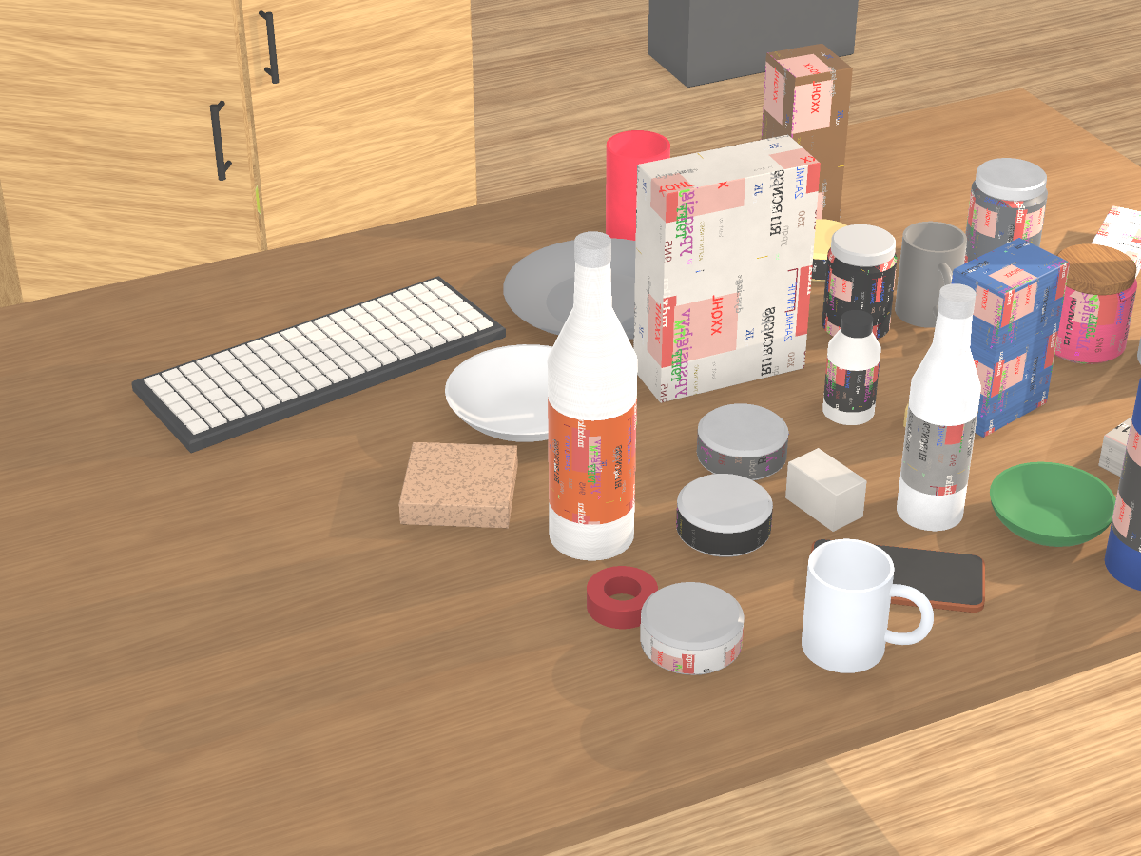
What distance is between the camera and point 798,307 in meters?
1.932

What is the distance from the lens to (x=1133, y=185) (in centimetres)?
229.8

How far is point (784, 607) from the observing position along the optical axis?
5.492 feet

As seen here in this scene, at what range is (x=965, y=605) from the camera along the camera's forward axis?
1664 millimetres

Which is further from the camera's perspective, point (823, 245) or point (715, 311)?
point (823, 245)

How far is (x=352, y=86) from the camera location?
312.0 centimetres

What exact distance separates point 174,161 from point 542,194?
0.736m

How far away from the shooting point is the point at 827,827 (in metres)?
2.509

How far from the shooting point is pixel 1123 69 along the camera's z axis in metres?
4.386

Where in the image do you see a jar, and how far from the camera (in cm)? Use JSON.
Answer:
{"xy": [860, 277], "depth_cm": 196.4}

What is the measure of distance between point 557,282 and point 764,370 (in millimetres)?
275

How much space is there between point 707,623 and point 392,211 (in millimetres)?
1808

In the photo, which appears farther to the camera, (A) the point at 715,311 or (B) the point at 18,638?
(A) the point at 715,311

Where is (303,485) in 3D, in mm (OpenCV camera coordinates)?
(-248, 53, 1819)

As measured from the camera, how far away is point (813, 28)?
4367 millimetres

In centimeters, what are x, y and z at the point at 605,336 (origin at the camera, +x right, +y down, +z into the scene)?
(2.9, -7.6, 161.4)

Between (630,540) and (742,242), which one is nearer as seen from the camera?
(630,540)

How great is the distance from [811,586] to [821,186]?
0.732 metres
